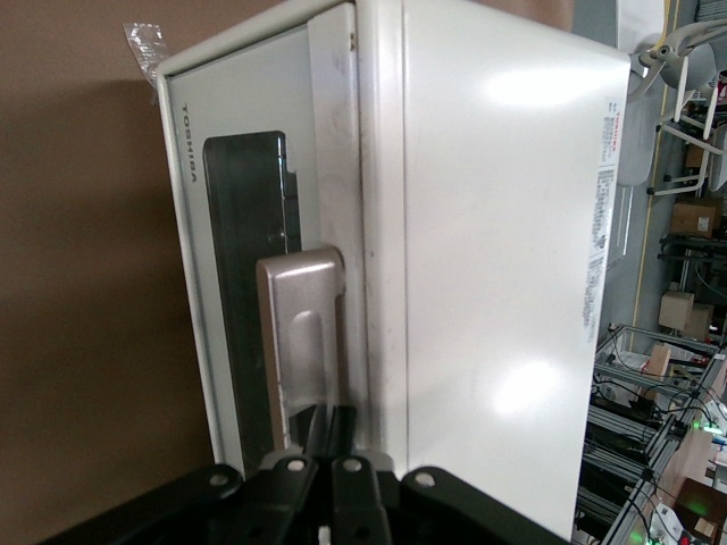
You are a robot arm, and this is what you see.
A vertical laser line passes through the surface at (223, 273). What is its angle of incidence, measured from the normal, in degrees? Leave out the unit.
87
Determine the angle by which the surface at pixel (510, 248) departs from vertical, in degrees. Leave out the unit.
87
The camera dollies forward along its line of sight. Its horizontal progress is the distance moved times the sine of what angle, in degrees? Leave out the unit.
45
